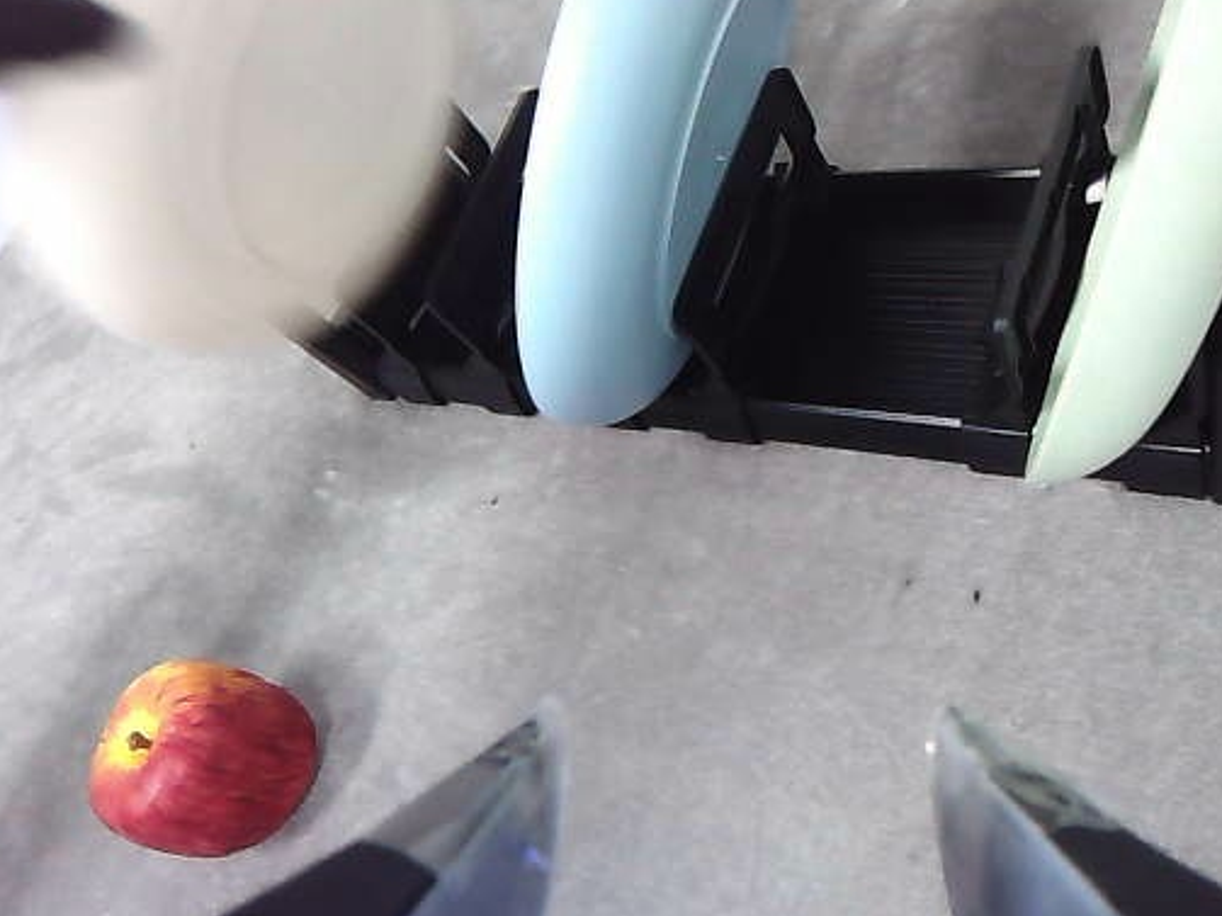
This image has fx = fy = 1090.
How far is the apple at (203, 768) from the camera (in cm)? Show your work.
True size ~ 6.8 cm
Endpoints: (176, 852), (237, 668)
Size in pixels = sqrt((237 - 176)**2 + (852 - 668)**2) = 194 px
Distance = focal length * true size / size in pixels = 1090 * 6.8 / 194 = 38.2 cm
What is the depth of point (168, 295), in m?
0.334
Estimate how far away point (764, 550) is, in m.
0.394
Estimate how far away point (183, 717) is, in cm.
39.1
